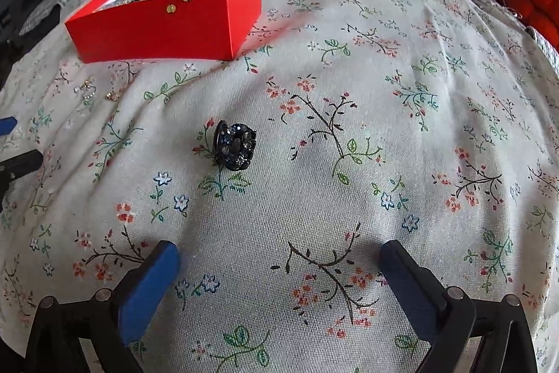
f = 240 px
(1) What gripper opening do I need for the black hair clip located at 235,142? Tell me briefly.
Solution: Around 20 mm, I'd say.
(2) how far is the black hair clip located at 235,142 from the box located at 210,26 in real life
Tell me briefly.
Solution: Around 96 mm.
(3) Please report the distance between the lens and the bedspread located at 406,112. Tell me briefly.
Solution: 145 mm or so.
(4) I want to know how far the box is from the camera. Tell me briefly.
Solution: Roughly 139 mm.
